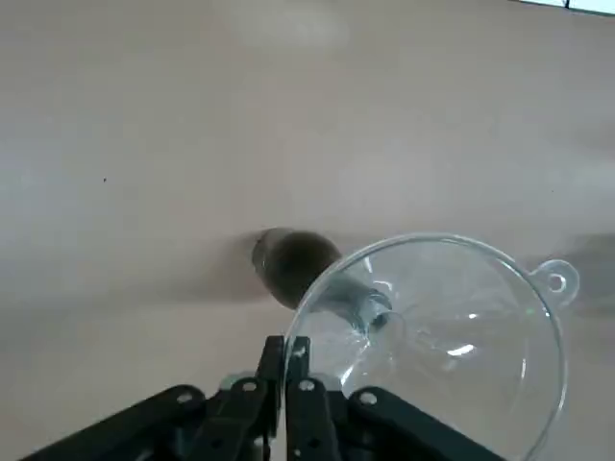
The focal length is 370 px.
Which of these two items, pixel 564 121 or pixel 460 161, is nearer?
pixel 460 161

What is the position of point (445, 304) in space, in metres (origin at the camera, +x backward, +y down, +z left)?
(-0.172, 0.032, -0.063)

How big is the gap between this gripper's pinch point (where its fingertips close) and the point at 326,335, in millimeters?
18

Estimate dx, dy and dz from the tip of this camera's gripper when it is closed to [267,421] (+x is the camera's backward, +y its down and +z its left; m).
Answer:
(0.042, 0.007, 0.005)

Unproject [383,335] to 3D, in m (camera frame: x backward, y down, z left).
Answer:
(-0.168, 0.045, -0.034)

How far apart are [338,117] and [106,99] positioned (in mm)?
298

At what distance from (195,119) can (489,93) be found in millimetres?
449

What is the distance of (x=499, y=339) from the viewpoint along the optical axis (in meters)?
0.178

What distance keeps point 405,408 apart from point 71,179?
0.481 m

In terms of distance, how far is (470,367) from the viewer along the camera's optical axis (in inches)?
7.09

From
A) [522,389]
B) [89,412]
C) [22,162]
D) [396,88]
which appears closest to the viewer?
[522,389]

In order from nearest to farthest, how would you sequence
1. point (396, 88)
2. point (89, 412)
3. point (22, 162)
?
point (22, 162) < point (89, 412) < point (396, 88)

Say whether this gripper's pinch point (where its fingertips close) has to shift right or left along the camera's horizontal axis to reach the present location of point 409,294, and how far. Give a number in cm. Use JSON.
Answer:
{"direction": "right", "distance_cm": 5.3}

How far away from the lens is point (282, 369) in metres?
0.130

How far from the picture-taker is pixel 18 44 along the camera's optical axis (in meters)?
0.426

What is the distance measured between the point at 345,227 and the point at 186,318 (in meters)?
0.249

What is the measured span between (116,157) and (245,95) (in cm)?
18.0

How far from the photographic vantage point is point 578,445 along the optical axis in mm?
673

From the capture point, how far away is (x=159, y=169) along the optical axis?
1.544 feet

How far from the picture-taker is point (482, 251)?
0.166 meters

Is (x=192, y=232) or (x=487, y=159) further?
(x=487, y=159)

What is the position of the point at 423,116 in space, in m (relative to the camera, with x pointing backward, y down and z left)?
(-0.556, -0.178, -0.171)

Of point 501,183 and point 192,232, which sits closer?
point 192,232

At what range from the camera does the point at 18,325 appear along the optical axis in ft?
1.447

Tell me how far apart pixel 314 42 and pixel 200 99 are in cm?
17.6

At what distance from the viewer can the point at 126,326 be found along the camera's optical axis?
471 mm

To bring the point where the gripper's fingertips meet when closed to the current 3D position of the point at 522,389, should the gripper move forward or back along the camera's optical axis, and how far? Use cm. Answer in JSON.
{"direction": "forward", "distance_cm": 2.5}
